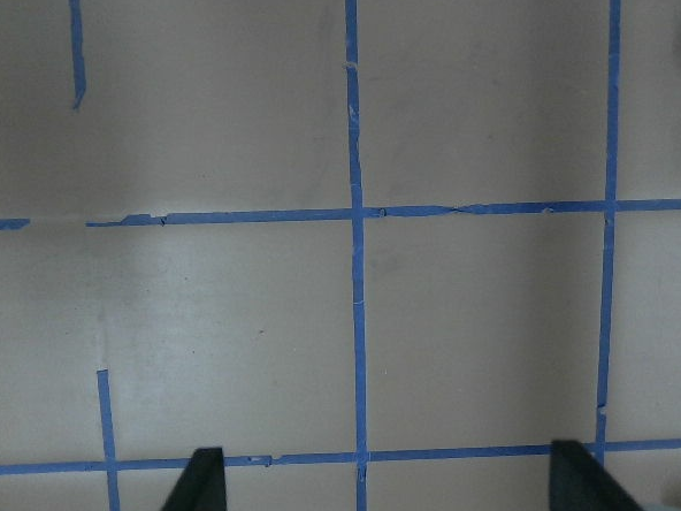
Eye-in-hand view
From where this photo was taken, how far away is the spot at (x=649, y=114) in millimeters?
Answer:
approximately 494 millimetres
What's the camera's distance to the spot at (x=674, y=22) in millimeters?
Answer:
approximately 484 millimetres
How long would a straight line from the spot at (x=525, y=425) to the spot at (x=244, y=361) be in millimeters?
Answer:
approximately 284 millimetres
Tell me the distance from the viewpoint to the spot at (x=177, y=93). I need it in millimeters.
Answer:
approximately 486 millimetres
Let me know the depth of the spot at (x=525, y=425). I need it in millimeters.
Answer:
approximately 528 millimetres
Compute the depth of the spot at (x=244, y=361) in camera coordinates. I need it in millimeters.
Answer:
approximately 516 millimetres
